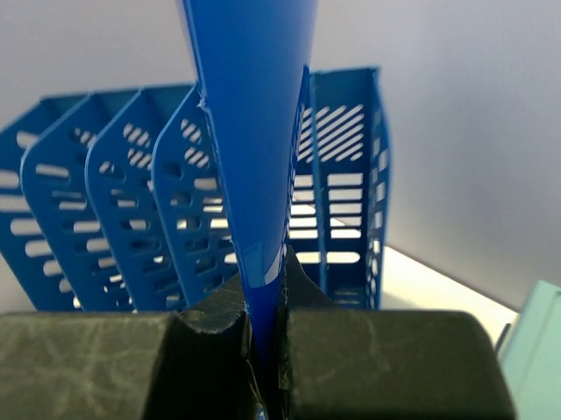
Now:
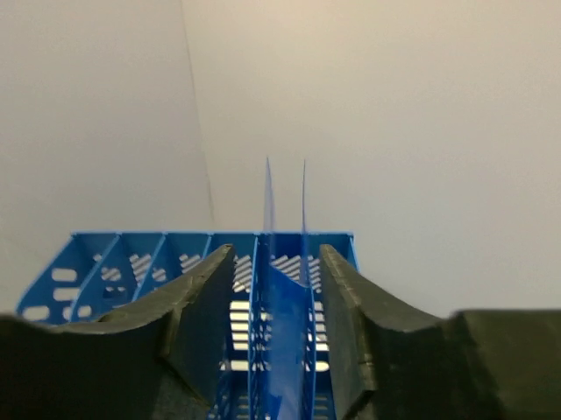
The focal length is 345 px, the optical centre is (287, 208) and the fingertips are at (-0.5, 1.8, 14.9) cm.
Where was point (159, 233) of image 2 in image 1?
[136, 89]
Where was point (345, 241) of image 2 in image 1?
[368, 79]
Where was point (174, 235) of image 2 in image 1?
[152, 90]
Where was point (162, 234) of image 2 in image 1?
[138, 90]
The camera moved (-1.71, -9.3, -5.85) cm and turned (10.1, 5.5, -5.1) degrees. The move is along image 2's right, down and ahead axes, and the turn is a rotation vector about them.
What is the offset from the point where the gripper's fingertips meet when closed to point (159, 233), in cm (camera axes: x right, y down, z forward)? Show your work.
Match in image 1: (136, 89)
Lens distortion: small
With the camera's turn undone = (136, 89) rotated by (-10.1, -5.5, 5.1) degrees = (112, 136)
Shift in y = 136 - 233 = -97 px
Pixels from centre = 136 - 208 = -72 px
Depth = (focal length · move down - pixels from centre · move ahead) / shift = (345 · (-9.3) - (-72) · (-5.85)) / (-97) = (-3208.5 - 421.2) / (-97) = -3629.7 / (-97) = 37.4 cm
Right of the camera = (x - centre x) · depth / focal length = (159 - 287) · 37.4 / 345 = -13.9 cm
Down from the camera = (y - centre y) · depth / focal length = (233 - 208) · 37.4 / 345 = 2.7 cm
Offset = (right, down, depth) - fingertips = (-13.9, 2.7, 37.4) - (-0.5, 1.8, 14.9) = (-13.4, 0.9, 22.5) cm
If I closed now, would that point be between the fingertips? no
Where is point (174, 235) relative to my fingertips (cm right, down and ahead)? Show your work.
Match in image 1: (152, 90)
Lens distortion: small
With the camera's turn undone = (152, 90) rotated by (-10.1, -5.5, 5.1) degrees = (128, 139)
Shift in y = 139 - 235 = -96 px
Pixels from centre = 139 - 208 = -69 px
Depth = (focal length · move down - pixels from centre · move ahead) / shift = (345 · (-9.3) - (-69) · (-5.85)) / (-96) = (-3208.5 - 403.65) / (-96) = -3612.15 / (-96) = 37.6 cm
Right of the camera = (x - centre x) · depth / focal length = (174 - 287) · 37.6 / 345 = -12.3 cm
Down from the camera = (y - centre y) · depth / focal length = (235 - 208) · 37.6 / 345 = 2.9 cm
Offset = (right, down, depth) - fingertips = (-12.3, 2.9, 37.6) - (-0.5, 1.8, 14.9) = (-11.8, 1.1, 22.7) cm
If I closed now, would that point be between the fingertips? no
